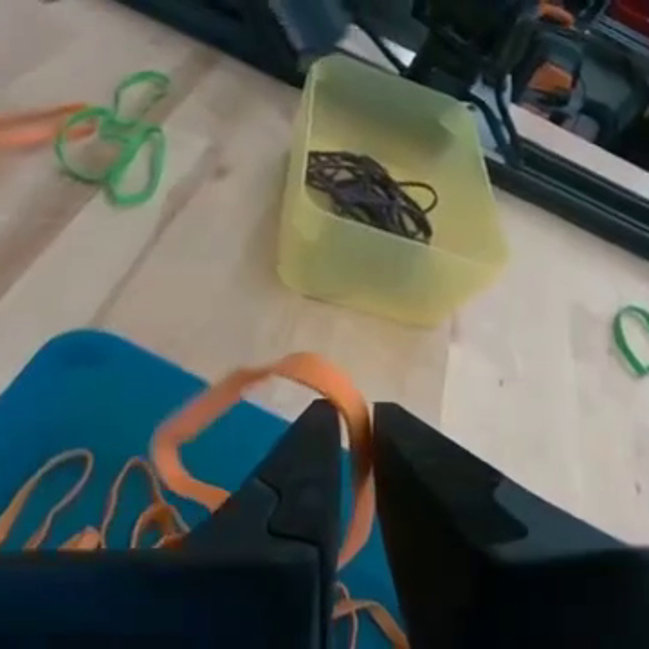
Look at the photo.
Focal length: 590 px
Operator: how far is the hand from the yellow basket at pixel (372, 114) at the finger tips
I need it in mm.
Robot: 390
